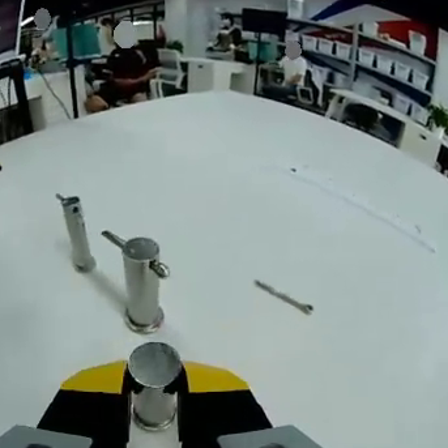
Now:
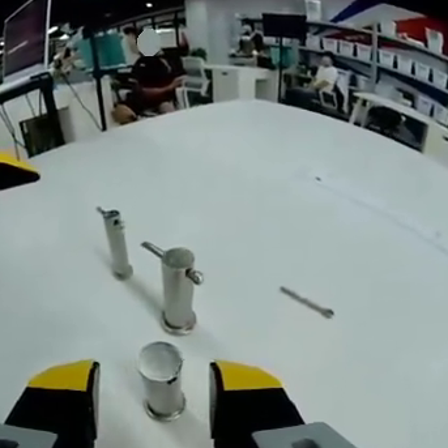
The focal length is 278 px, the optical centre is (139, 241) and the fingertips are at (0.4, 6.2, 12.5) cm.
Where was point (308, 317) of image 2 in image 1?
[285, 312]
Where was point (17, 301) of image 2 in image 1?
out of view
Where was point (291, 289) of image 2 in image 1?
[267, 283]
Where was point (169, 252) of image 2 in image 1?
[130, 242]
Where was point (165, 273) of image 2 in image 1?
[127, 265]
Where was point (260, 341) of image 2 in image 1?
[233, 338]
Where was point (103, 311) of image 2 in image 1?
[64, 307]
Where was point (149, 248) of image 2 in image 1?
[110, 238]
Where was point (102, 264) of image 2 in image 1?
[63, 256]
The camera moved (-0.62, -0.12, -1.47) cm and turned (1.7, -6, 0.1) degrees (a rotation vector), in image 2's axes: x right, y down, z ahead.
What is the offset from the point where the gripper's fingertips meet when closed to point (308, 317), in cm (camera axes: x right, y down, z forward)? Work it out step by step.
Match in image 1: (285, 312)
Lens distortion: too large to triangulate
Depth ≈ 18.2 cm
Right of the camera ≈ 13.2 cm
Down from the camera ≈ 6.0 cm
From the fingertips = (right, down, depth) − fingertips = (13.2, 6.0, 18.2) − (0.4, 6.2, 12.5) = (12.8, -0.2, 5.7) cm
Between the fingers? no
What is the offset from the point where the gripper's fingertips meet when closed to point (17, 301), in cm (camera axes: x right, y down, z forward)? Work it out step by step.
Match in image 1: out of view, so can't triangulate
Depth ≈ 23.0 cm
Right of the camera ≈ -11.1 cm
Down from the camera ≈ 5.4 cm
From the fingertips = (right, down, depth) − fingertips = (-11.1, 5.4, 23.0) − (0.4, 6.2, 12.5) = (-11.5, -0.8, 10.5) cm
Between the fingers? no
